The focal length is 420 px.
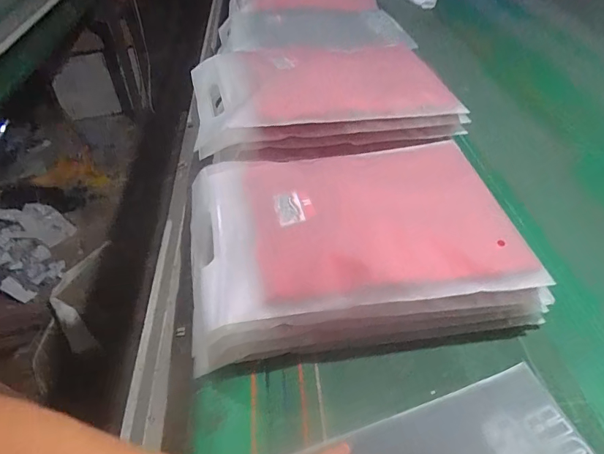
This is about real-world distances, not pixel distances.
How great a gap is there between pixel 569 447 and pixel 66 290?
172.1 cm

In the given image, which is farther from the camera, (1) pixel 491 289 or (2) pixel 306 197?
(2) pixel 306 197

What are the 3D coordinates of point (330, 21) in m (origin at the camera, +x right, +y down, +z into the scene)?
(0.065, -0.459, 0.949)

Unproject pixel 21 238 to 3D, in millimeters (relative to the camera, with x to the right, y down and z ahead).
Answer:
(-1074, 43, 1625)

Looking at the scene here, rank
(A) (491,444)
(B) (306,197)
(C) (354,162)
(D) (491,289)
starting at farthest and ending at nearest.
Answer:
(C) (354,162) > (B) (306,197) > (D) (491,289) > (A) (491,444)

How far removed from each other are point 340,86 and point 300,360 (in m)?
0.37

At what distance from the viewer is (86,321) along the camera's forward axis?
1.48 metres

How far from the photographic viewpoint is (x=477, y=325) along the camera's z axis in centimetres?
43.9

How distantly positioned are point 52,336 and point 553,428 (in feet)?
5.02

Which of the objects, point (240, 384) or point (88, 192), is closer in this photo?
point (240, 384)

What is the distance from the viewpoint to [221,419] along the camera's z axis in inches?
15.35

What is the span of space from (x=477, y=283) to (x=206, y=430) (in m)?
0.29

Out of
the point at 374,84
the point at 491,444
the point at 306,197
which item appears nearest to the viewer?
the point at 491,444

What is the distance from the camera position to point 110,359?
1440 millimetres

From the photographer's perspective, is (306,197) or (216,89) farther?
(216,89)

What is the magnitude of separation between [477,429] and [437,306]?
0.355 feet

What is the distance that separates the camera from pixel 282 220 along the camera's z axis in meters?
0.44

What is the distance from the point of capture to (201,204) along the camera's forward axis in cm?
50.7

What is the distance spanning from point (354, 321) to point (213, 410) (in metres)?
0.16

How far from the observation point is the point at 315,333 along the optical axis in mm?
408

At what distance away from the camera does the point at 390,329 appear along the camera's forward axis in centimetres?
41.7

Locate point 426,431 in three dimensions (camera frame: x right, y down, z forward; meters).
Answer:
(0.107, 0.175, 0.363)

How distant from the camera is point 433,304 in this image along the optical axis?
1.329 ft
